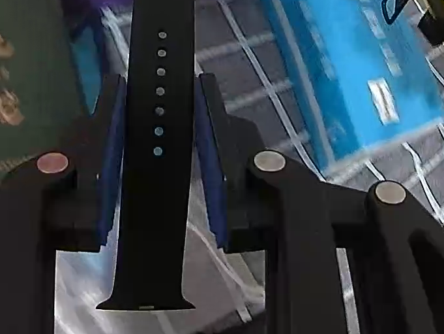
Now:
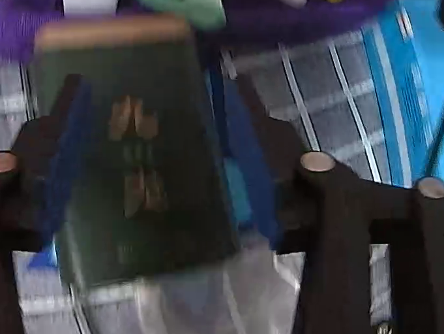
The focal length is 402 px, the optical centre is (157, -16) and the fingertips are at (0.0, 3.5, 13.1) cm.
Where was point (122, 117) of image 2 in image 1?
out of view
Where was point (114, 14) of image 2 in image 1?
out of view
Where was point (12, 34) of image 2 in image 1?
out of view
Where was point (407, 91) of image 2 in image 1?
[301, 29]
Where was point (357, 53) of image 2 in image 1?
[252, 6]
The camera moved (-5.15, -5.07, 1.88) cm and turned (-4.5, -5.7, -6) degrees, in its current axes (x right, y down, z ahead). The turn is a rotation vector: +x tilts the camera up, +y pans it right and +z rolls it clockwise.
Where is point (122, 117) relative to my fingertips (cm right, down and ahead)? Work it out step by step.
Same point in image 1: out of view, so can't triangulate
Depth by eye ≈ 16.5 cm
Right of the camera ≈ -1.5 cm
Down from the camera ≈ 5.7 cm
Offset = (right, down, depth) − fingertips = (-1.5, 5.7, 16.5) − (0.0, 3.5, 13.1) = (-1.5, 2.2, 3.4) cm
Would the fingertips close on that exact spot? no
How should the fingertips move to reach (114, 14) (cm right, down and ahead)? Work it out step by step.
Same point in image 1: out of view, so can't triangulate
Depth by eye ≈ 20.4 cm
Right of the camera = (x − centre x) × depth / focal length = (114 − 157) × 20.4 / 402 = -2.2 cm
Down from the camera = (y − centre y) × depth / focal length = (14 − (-16)) × 20.4 / 402 = 1.5 cm
Offset = (right, down, depth) − fingertips = (-2.2, 1.5, 20.4) − (0.0, 3.5, 13.1) = (-2.2, -2.0, 7.3) cm
Would the fingertips close on that exact spot? no
